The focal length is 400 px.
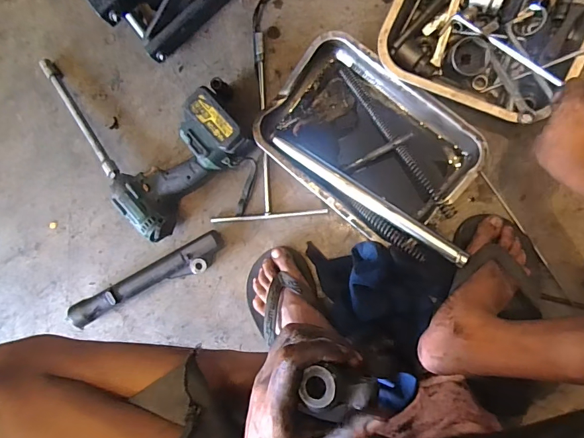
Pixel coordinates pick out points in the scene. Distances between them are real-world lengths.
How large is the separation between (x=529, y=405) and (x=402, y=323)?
22.9 cm

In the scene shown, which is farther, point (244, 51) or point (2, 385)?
point (244, 51)

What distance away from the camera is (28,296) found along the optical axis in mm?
777

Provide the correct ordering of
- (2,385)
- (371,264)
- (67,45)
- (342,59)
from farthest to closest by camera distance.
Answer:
(67,45) > (342,59) > (371,264) > (2,385)

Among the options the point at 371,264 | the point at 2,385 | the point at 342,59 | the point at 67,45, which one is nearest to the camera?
the point at 2,385

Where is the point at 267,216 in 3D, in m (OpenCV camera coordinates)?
(-0.041, -0.004, 0.674)

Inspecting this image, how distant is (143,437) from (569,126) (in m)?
0.529

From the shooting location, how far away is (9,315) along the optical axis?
2.566 feet

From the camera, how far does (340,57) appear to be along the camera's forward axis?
640 millimetres

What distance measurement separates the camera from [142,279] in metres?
0.694

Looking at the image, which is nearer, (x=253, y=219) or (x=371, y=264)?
(x=371, y=264)

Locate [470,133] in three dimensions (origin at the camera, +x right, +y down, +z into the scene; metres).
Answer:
(0.254, -0.121, 0.570)

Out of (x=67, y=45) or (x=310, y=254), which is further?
(x=67, y=45)

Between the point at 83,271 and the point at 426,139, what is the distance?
64.9 centimetres

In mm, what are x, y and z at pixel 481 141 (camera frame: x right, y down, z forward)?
(267, -109, 567)

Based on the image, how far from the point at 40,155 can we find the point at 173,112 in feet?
0.932

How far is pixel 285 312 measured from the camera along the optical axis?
0.594 meters

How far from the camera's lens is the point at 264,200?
67.2 cm

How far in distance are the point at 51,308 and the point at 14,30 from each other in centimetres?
52.8

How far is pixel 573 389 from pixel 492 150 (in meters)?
0.361

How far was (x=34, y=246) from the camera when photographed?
0.761 meters

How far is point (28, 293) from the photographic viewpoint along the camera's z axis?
77.7 cm

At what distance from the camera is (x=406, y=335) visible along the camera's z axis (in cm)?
59.4
